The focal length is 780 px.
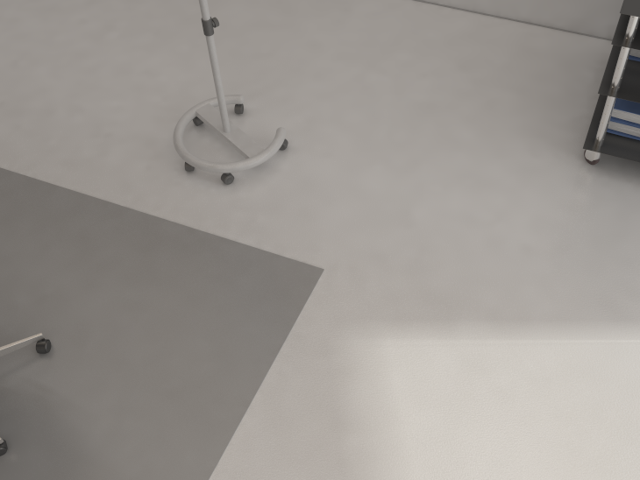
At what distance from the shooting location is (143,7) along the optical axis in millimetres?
4704

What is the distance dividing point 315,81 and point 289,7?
74 cm

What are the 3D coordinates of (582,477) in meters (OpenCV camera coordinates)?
(0.91, 0.82, 2.67)

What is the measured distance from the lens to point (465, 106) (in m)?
3.97

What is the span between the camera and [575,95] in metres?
3.99

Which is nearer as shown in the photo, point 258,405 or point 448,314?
point 258,405

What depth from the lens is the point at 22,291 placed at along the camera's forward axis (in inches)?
131

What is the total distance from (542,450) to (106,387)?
5.33ft

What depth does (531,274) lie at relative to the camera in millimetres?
3244

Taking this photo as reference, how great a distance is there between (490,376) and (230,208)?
4.61ft

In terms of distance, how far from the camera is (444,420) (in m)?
2.83

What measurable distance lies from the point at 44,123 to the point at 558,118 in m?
2.62

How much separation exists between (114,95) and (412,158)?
5.37 feet

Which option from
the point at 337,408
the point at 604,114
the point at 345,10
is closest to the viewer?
the point at 337,408

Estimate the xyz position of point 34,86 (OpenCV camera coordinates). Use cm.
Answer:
(-154, -83, 425)

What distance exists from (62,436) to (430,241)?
166 centimetres

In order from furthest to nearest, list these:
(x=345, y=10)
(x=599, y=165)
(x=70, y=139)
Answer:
(x=345, y=10) → (x=70, y=139) → (x=599, y=165)

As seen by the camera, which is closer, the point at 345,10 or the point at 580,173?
the point at 580,173

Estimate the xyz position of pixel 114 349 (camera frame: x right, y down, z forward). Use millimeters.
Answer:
(-808, 429, 3108)

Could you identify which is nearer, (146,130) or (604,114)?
(604,114)

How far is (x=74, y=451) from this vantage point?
9.30 ft

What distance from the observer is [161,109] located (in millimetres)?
4069

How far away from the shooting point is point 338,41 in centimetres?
439
